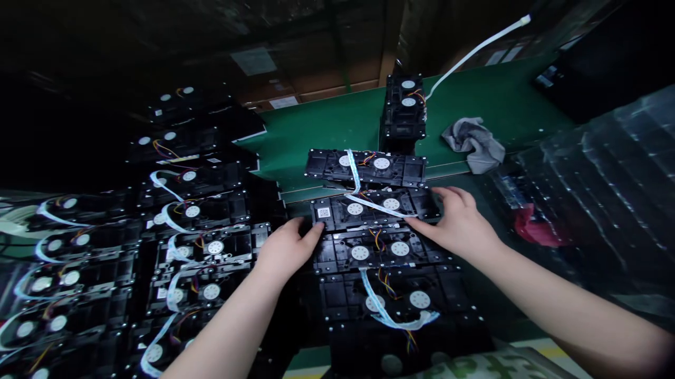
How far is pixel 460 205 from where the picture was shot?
0.223 meters

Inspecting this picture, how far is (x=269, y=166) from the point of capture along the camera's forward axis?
0.492 m

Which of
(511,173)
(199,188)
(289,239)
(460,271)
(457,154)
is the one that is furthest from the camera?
(457,154)

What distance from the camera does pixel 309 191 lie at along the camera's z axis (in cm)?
46.4

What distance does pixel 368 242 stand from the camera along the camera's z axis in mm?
253

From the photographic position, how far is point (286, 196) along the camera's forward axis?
1.537 ft

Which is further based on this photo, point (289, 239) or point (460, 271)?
point (460, 271)

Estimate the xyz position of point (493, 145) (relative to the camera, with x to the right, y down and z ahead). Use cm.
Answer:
(36.1, -14.1, 40.5)

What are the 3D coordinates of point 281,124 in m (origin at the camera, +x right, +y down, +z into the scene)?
(-0.206, -0.282, 0.545)

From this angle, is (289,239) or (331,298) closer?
(289,239)

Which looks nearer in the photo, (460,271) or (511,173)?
(460,271)

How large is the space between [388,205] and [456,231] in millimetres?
93

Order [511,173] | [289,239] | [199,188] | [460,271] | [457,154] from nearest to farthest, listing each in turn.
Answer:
[289,239] < [460,271] < [199,188] < [511,173] < [457,154]

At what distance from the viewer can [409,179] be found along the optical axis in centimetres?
27.6

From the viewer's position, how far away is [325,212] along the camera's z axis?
28.8 cm

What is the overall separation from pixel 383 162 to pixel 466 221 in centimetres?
15.0

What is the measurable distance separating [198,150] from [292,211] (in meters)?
0.271

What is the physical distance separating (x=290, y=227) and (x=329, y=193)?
0.220 m

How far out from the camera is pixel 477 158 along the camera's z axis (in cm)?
41.4

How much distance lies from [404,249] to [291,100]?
2.466ft

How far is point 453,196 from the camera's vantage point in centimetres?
23.4

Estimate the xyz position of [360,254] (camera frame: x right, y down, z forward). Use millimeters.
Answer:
(23, 120, 232)

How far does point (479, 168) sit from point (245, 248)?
55.5 centimetres
